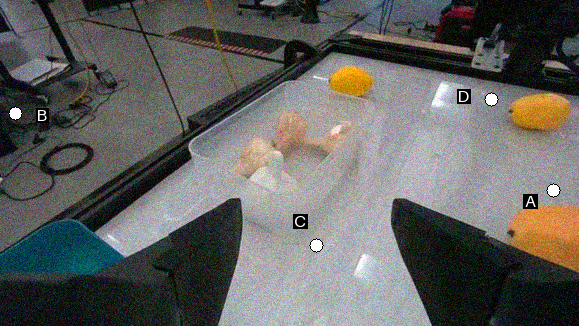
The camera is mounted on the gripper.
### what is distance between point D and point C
Estimated: 16.4 inches.

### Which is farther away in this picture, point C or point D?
It's point D.

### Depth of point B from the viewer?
87.6 inches, roughly.

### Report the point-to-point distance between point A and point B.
About 122.2 inches.

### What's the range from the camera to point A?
12.6 inches or so.

